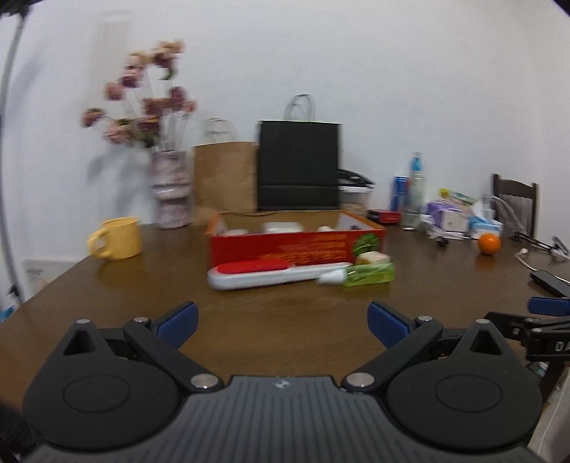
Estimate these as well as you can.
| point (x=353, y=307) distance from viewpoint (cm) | 35.0 |
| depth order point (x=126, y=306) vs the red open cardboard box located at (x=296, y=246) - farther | red open cardboard box located at (x=296, y=246) |
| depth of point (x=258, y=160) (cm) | 77.1 |
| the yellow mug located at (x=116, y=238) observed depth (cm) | 49.3 |
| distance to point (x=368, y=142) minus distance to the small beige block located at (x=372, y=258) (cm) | 44.5 |
